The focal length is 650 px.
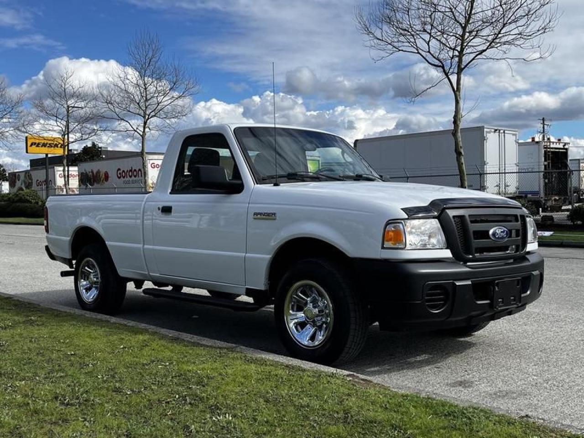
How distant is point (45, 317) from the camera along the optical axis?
654 centimetres

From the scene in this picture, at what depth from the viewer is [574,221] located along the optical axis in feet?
65.3

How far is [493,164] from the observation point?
2491 centimetres

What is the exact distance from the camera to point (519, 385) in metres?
4.70

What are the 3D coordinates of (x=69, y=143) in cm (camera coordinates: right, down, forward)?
(-1229, -414, 3575)

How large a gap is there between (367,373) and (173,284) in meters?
2.39

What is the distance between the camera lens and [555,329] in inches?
256

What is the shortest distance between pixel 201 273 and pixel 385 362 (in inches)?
74.4

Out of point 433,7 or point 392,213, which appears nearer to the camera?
point 392,213

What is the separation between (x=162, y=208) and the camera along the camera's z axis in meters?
6.41

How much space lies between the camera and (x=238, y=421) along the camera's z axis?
11.7 feet

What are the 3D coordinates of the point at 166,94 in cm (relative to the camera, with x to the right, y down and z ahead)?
(-550, -544, 2839)

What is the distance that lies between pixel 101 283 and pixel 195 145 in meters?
2.08

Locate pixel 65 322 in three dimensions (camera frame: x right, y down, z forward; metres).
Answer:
(-2.19, 1.01, 6.29)

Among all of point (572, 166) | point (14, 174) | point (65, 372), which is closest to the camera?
point (65, 372)

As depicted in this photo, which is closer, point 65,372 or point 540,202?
point 65,372

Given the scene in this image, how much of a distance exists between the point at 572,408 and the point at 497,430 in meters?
1.00

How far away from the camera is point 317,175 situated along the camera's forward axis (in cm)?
593

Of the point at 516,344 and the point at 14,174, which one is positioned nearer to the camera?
the point at 516,344

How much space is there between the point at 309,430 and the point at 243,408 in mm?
487

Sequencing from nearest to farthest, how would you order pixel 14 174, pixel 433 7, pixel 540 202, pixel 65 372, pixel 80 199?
pixel 65 372, pixel 80 199, pixel 433 7, pixel 540 202, pixel 14 174

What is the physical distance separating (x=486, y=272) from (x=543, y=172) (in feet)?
66.4

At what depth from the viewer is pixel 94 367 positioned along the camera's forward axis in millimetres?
4602
